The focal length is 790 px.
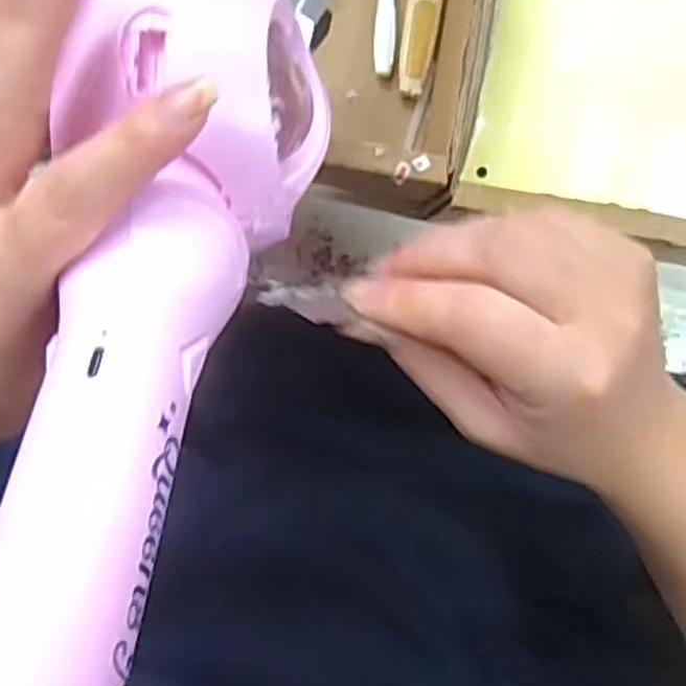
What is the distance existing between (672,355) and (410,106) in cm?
17.0

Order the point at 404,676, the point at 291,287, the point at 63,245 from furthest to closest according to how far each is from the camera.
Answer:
the point at 404,676, the point at 291,287, the point at 63,245

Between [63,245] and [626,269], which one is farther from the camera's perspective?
[626,269]

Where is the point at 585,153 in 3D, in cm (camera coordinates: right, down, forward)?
(11.2, -8.9, 37.1)

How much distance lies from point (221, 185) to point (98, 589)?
115 millimetres

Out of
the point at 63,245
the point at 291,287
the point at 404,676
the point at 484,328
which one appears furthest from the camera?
the point at 404,676

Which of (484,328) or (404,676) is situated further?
(404,676)

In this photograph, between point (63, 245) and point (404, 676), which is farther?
point (404, 676)

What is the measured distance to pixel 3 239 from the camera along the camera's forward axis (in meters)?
0.204

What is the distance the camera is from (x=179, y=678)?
289 millimetres

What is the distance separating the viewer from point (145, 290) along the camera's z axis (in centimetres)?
20.1

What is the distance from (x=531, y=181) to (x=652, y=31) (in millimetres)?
89

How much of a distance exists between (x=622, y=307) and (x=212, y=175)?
12.6 centimetres

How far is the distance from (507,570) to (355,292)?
21.1 centimetres

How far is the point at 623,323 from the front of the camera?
23.4 centimetres

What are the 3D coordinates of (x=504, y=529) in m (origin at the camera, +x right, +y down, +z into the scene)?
(0.083, 0.096, 0.417)

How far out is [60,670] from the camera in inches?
6.31

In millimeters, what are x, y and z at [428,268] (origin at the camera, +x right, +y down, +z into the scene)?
(26, -23, 240)

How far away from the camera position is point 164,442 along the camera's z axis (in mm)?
191

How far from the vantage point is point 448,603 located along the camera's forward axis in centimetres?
36.7

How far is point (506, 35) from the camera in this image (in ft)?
1.170

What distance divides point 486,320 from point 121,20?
0.130 metres

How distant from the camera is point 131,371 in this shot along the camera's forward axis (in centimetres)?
19.2
